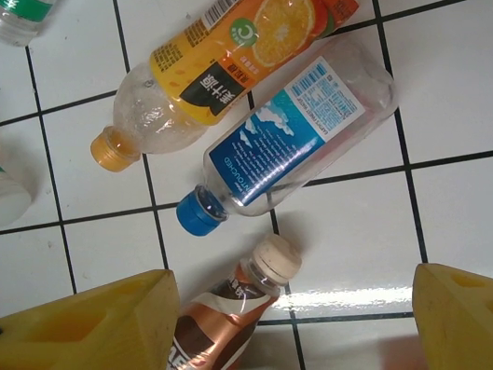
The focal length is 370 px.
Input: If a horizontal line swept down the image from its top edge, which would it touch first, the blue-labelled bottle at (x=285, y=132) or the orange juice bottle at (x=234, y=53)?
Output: The orange juice bottle.
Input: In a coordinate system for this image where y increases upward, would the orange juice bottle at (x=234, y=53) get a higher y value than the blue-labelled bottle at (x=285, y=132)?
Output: Yes.
